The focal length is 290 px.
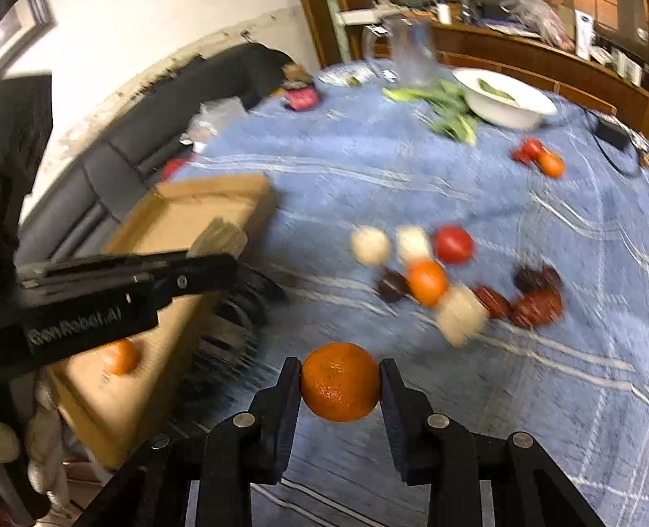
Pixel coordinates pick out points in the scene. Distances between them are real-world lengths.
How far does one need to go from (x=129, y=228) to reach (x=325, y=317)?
0.992 feet

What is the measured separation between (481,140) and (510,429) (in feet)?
1.078

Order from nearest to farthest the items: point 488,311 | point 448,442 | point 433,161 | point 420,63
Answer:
1. point 448,442
2. point 488,311
3. point 433,161
4. point 420,63

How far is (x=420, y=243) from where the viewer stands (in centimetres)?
20.3

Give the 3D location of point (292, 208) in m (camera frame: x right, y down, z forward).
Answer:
(-0.033, -0.059, 0.298)

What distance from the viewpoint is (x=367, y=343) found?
0.624 ft

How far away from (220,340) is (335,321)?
0.317 ft

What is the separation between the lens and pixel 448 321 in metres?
0.165

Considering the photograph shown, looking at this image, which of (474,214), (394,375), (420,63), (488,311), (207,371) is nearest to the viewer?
(394,375)

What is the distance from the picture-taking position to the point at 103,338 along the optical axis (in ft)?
0.215

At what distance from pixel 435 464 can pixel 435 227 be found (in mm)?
208

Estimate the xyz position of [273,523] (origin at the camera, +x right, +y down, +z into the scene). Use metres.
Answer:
(-0.035, 0.162, 0.123)

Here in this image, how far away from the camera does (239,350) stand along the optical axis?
8.25 inches

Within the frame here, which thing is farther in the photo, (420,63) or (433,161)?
(420,63)

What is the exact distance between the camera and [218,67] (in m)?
0.988

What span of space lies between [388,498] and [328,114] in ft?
1.616

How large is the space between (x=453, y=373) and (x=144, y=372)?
0.827 ft

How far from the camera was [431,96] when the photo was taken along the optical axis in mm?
378

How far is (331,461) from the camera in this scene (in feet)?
0.480

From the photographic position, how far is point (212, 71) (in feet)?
3.228

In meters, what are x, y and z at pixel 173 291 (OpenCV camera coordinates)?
(-0.063, 0.011, 0.108)

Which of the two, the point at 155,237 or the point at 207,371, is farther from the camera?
the point at 155,237

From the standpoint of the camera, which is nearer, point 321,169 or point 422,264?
point 422,264
